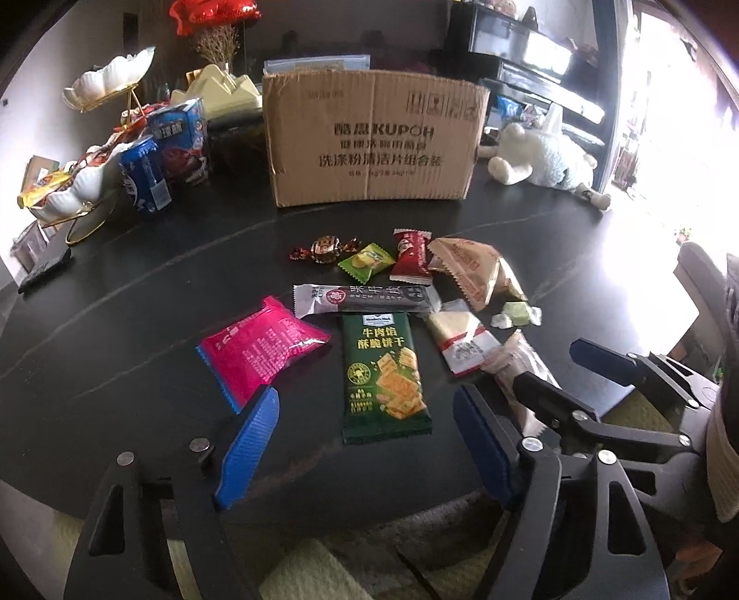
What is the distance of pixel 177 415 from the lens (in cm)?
15.4

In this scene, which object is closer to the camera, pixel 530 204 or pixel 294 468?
pixel 294 468

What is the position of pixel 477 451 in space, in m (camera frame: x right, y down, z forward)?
(0.038, 0.047, 0.084)

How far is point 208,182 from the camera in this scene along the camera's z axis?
1.175 ft

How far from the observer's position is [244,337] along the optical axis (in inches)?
6.52

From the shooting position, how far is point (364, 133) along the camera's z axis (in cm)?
24.4

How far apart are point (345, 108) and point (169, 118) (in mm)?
268

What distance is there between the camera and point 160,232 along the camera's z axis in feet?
0.913

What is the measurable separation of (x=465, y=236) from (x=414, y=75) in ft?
0.595

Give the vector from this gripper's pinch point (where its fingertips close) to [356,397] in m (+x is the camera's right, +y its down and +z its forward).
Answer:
(-0.005, 0.015, 0.034)

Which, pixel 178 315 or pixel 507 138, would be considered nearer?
pixel 178 315

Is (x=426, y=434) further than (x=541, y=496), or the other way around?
(x=426, y=434)

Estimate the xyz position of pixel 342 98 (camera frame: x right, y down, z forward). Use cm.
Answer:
(-2.2, -20.2, 21.0)

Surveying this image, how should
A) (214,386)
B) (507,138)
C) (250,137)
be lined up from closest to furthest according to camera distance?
(214,386), (250,137), (507,138)

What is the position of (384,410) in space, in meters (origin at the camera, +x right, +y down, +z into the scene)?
(0.011, 0.058, 0.162)

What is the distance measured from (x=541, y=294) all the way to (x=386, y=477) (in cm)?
21.9

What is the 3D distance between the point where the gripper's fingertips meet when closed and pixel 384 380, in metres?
0.043

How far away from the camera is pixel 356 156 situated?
0.862 feet

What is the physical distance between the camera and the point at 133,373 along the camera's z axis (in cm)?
16.6

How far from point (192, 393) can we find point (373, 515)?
141 mm

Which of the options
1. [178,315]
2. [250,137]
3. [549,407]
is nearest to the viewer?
[549,407]

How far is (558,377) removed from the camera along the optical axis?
0.611 ft

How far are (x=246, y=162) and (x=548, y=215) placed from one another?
1.571 ft

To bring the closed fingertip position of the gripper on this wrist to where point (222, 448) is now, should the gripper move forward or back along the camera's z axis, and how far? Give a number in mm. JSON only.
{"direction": "back", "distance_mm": 61}

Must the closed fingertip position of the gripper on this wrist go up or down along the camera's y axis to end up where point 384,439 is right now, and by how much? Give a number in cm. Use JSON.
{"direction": "down", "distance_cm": 4.1}

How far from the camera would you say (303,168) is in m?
0.262

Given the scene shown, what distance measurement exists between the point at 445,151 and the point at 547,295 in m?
0.189
